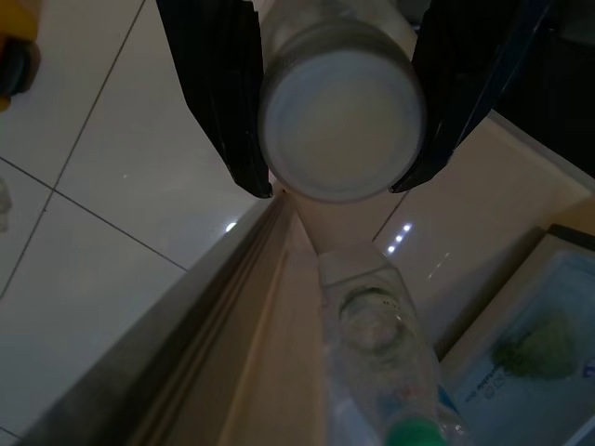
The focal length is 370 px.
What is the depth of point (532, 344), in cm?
67.1
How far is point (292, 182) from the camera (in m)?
0.090
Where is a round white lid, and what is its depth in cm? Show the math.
Position in the image: (341, 116)
Edge pixels: (260, 124), (423, 124)
Span in the image = 423 - 260 = 163 px
Physical span: about 3.5 cm
Distance = focal length * physical span / span in the image = 370 * 3.5 / 163 = 7.9 cm
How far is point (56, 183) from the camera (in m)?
0.787
